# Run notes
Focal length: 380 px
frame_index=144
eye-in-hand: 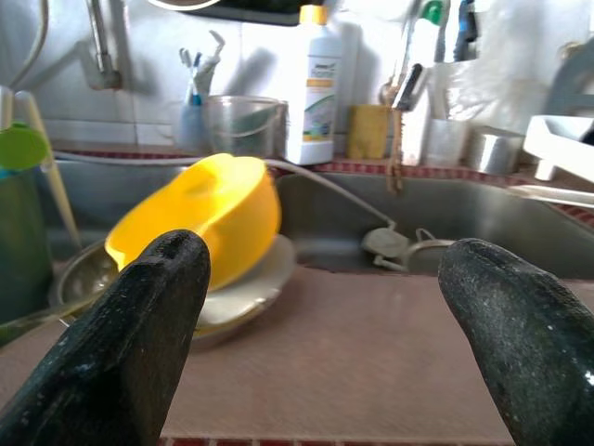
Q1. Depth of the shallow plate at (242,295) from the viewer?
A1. 217 mm

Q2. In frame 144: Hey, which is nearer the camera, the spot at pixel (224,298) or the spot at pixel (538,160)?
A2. the spot at pixel (224,298)

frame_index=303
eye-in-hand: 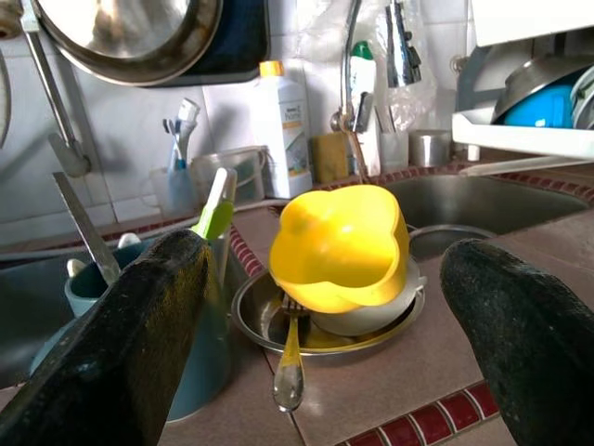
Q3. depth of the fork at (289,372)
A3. 197 mm

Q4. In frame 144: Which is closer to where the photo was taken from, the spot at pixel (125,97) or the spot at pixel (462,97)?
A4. the spot at pixel (462,97)

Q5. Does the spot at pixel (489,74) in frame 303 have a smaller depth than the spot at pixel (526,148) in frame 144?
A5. no

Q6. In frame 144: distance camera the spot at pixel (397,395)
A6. 202 mm

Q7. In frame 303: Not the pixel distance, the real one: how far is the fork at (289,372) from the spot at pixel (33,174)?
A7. 588 mm

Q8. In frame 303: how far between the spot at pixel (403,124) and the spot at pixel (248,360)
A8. 547 mm

